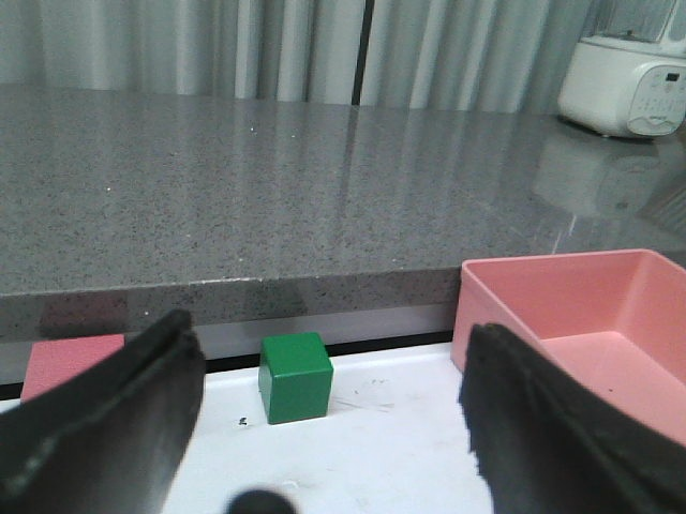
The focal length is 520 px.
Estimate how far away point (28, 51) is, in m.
0.87
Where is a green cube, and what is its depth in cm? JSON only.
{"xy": [296, 369], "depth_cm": 40.1}
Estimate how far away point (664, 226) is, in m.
0.66
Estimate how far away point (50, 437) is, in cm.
6.6
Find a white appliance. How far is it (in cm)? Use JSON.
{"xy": [625, 80], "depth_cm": 99.0}
